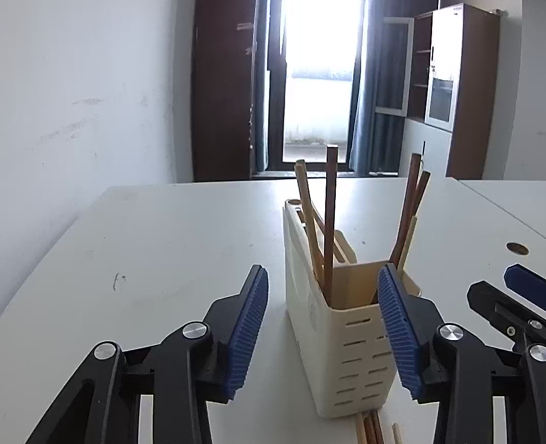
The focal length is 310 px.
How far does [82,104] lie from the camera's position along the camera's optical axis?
0.725 meters

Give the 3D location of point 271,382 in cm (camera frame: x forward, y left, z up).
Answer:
(31.5, 0.8, -17.9)

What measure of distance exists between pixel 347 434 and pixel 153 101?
1443 mm

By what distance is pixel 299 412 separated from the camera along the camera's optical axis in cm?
27.9

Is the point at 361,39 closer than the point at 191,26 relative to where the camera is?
No

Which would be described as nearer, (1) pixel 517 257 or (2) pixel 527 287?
(2) pixel 527 287

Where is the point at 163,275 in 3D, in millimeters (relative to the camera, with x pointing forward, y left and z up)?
(487, 182, -90)

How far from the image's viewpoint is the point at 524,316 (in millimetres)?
89

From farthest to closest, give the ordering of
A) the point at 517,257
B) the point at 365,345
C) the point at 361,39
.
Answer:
the point at 361,39, the point at 517,257, the point at 365,345

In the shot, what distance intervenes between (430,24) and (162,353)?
2859 mm

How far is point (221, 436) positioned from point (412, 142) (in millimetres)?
2810

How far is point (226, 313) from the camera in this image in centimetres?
9.6

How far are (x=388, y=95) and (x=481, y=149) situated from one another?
1142 mm

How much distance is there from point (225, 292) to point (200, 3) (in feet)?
6.663

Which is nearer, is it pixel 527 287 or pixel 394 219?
pixel 527 287

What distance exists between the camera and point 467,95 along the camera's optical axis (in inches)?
70.55

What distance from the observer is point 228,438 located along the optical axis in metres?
0.252

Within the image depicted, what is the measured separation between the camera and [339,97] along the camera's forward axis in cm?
301.4

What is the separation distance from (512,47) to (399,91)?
1.265m

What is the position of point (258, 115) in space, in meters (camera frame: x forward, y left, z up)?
(2.877, 0.157, 1.014)

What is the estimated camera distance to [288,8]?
2.606 metres

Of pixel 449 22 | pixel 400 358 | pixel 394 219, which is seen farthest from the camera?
pixel 449 22

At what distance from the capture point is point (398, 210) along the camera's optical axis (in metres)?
0.705
